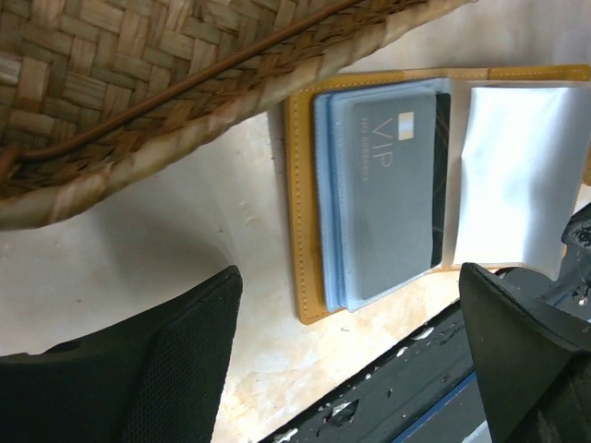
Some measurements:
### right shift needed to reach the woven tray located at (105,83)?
No.

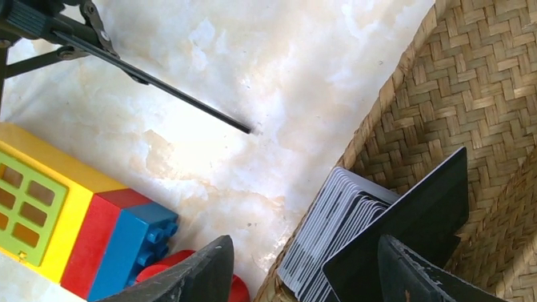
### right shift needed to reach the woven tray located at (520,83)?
Yes.

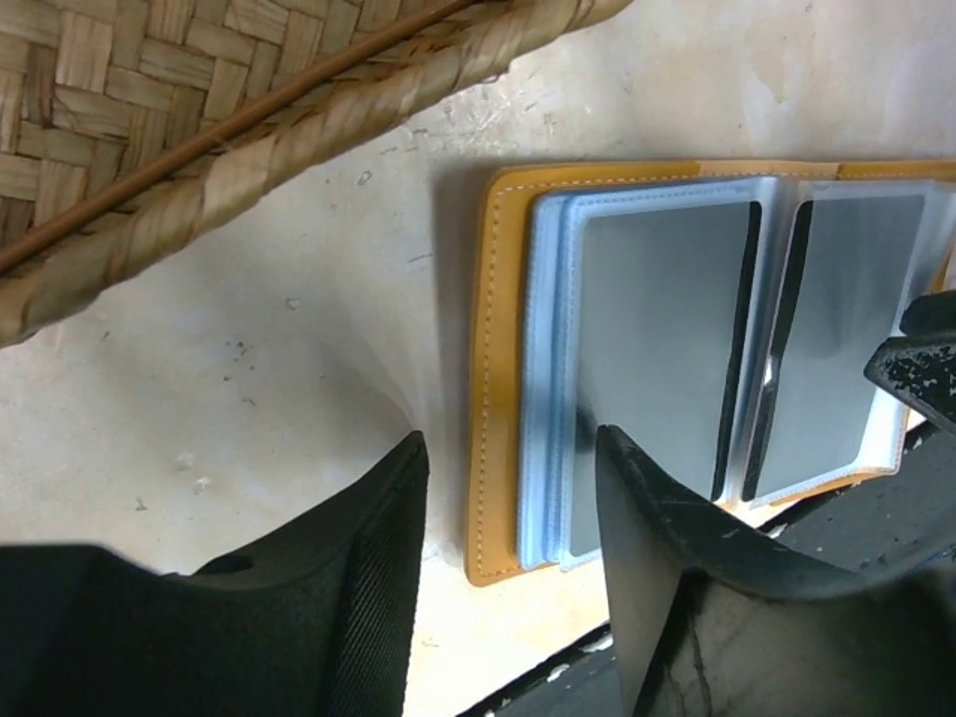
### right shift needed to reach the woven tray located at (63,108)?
No.

